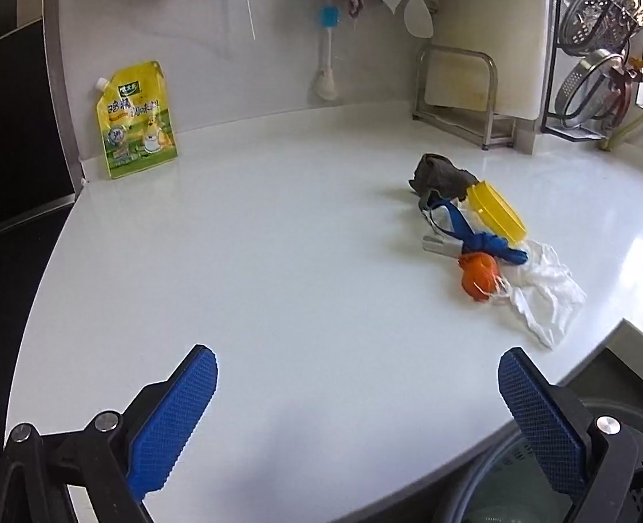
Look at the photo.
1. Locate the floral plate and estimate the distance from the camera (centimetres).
I don't see any floral plate in this image.
2. Point to a white counter, then give the depth in centimetres.
255,269, 29.7 cm
3. Locate a white crumpled bag and estimate the distance from the camera (centimetres).
544,294, 22.6 cm
4. Which is further into the scene, the point at 108,389 or the blue strap?
Between the point at 108,389 and the blue strap, the one lying at greater depth is the blue strap.
5. Find a lid rack and give the pixel.
555,20
6. How far from the camera would you say the point at 292,211 is? Report lengths in centimetres.
From the viewpoint of this photo, the point at 292,211 is 37.6 cm away.
